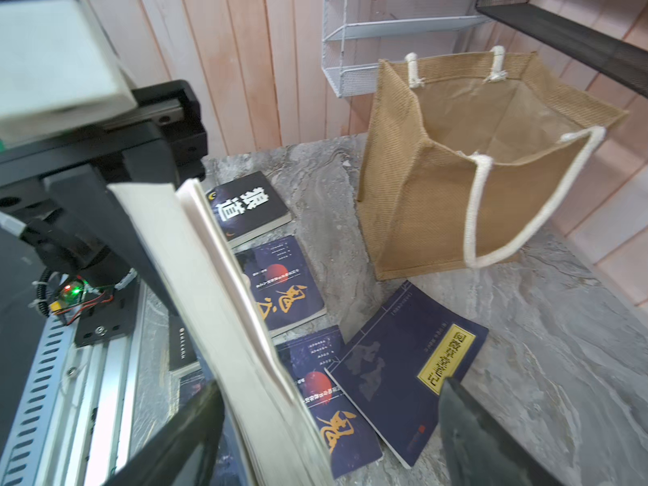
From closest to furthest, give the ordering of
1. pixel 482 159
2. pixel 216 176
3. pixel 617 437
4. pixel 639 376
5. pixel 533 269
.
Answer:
pixel 482 159, pixel 617 437, pixel 639 376, pixel 533 269, pixel 216 176

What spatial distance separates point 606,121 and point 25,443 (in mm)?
741

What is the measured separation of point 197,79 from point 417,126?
1.594 feet

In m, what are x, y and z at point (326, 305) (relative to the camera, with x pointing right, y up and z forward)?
(0.005, -0.088, 0.417)

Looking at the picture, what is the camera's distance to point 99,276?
387mm

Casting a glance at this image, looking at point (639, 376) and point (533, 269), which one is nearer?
point (639, 376)

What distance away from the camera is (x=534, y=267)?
0.449m

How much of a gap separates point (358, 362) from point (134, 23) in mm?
628

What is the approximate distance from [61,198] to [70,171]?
0.037 ft

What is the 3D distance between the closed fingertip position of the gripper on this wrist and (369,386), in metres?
0.261

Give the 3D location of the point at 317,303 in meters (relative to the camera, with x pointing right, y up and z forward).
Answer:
(-0.009, -0.080, 0.393)

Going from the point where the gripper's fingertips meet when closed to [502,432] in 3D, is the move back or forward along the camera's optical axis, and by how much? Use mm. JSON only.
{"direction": "back", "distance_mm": 28}

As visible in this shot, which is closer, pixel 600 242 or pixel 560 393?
pixel 560 393

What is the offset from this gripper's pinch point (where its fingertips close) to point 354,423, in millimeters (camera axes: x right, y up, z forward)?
(31, -143, 216)

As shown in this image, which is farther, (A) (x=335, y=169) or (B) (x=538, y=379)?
(A) (x=335, y=169)

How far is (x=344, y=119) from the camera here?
0.685m

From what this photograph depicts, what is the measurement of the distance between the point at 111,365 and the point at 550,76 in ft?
2.221

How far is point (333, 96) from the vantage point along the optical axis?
64.0 centimetres

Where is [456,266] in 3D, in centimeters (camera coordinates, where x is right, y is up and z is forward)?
(22.3, -3.7, 44.8)

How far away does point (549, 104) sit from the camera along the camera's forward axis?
34.4 cm

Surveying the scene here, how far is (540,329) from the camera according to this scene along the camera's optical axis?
387 millimetres

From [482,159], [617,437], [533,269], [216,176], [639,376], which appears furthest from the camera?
[216,176]

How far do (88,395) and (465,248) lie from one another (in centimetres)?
48.4

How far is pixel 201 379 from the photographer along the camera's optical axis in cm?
35.4

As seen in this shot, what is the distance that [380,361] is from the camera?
0.345 metres

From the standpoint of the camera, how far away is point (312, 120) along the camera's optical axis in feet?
2.189

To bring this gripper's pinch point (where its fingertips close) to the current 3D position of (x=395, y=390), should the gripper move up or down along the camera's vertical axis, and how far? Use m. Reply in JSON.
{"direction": "down", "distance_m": 0.114}
